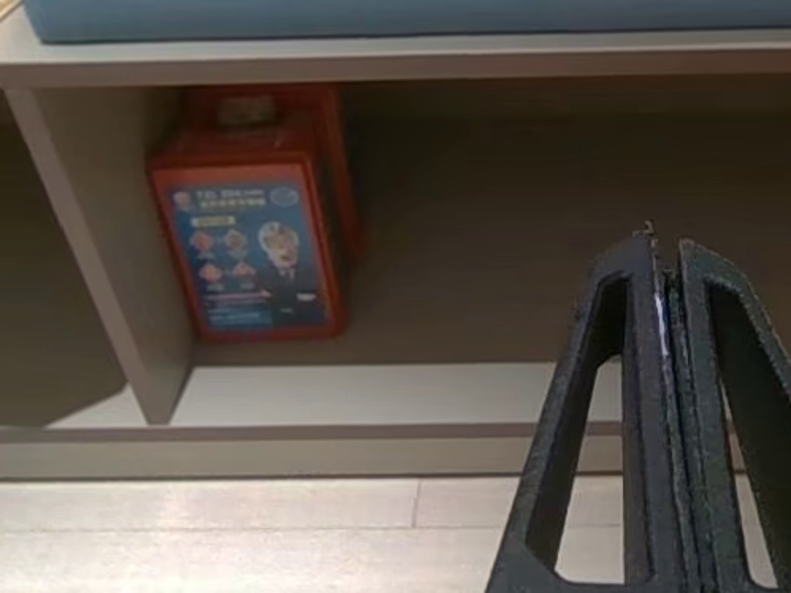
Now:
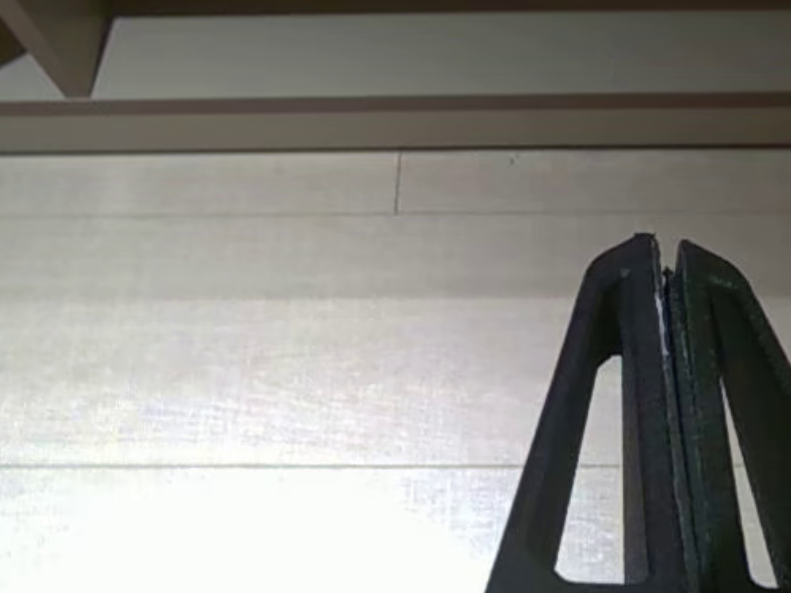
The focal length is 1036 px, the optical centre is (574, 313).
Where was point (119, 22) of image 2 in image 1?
[198, 370]
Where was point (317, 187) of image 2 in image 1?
[347, 506]
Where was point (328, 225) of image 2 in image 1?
[355, 536]
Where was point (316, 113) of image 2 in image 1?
[353, 440]
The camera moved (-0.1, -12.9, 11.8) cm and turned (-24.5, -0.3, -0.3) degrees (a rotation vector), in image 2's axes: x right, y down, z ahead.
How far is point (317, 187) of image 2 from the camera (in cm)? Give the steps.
Same point in image 1: (347, 506)
Lens distortion: small
Without the rotation = (347, 506) rotated by (24.5, 0.3, 0.3) degrees = (350, 55)
Parallax in y = 55 - 187 = -132 px
Pixels from centre = 55 - 313 = -258 px
Depth = (focal length * move down - pixels from centre * move ahead) / parallax = (1036 * (-12.9) - (-258) * 11.8) / (-132) = (-13364.4 - (-3044.4)) / (-132) = -10320 / (-132) = 78.2 cm
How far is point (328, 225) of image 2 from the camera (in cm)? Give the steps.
Same point in image 1: (355, 536)
Lens distortion: small
Without the rotation = (355, 536) rotated by (24.5, 0.3, 0.3) degrees = (361, 85)
Parallax in y = 85 - 225 = -140 px
Pixels from centre = 85 - 313 = -228 px
Depth = (focal length * move down - pixels from centre * move ahead) / parallax = (1036 * (-12.9) - (-228) * 11.8) / (-140) = (-13364.4 - (-2690.4)) / (-140) = -10674 / (-140) = 76.2 cm
